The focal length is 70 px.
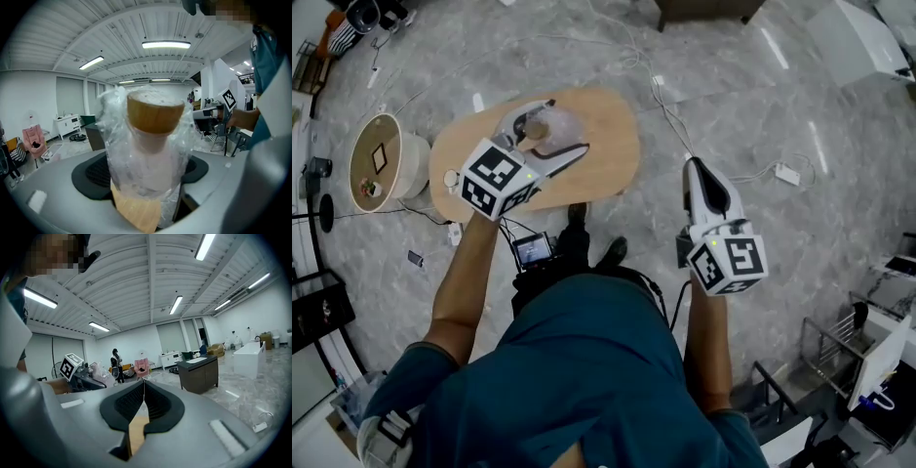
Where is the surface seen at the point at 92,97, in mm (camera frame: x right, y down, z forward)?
(-3312, -1158, 3645)

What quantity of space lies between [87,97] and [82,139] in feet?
8.513

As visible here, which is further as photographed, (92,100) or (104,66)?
(92,100)

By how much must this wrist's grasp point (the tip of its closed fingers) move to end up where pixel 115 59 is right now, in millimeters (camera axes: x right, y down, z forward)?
(-1170, -2297, 2049)

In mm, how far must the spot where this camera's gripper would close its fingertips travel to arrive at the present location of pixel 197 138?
2524

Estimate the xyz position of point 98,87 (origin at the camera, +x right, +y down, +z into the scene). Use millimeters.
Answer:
(-3143, -1888, 3935)

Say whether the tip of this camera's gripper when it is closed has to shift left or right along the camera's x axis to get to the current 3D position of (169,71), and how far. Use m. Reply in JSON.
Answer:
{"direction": "right", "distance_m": 1.447}

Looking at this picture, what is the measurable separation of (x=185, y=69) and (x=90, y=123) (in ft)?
18.594

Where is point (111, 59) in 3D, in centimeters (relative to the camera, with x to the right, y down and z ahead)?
(-134.8, -223.2, 212.9)

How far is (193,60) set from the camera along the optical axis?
187.9 centimetres

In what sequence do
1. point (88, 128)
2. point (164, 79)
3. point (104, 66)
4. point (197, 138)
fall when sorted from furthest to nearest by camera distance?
point (164, 79), point (104, 66), point (197, 138), point (88, 128)

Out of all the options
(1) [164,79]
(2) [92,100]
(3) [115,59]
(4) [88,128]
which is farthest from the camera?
(1) [164,79]

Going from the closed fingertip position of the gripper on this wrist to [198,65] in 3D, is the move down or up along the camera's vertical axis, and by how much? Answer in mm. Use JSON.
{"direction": "up", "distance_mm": 2307}

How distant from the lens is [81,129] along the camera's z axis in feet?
8.436

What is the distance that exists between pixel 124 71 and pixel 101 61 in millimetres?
1477

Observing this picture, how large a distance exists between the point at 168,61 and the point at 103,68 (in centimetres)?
291.0

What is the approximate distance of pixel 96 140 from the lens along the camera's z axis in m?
1.112

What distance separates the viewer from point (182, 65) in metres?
2.686

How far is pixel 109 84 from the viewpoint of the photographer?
5014mm

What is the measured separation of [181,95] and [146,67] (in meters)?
3.733

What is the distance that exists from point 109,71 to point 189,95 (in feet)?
17.192

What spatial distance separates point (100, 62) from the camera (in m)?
2.097

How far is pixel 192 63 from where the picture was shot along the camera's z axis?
2252 mm

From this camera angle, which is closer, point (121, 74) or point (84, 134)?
point (84, 134)

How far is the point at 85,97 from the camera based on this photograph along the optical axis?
3050 millimetres

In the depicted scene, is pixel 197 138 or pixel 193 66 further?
pixel 193 66

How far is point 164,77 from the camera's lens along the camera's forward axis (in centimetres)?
426.2
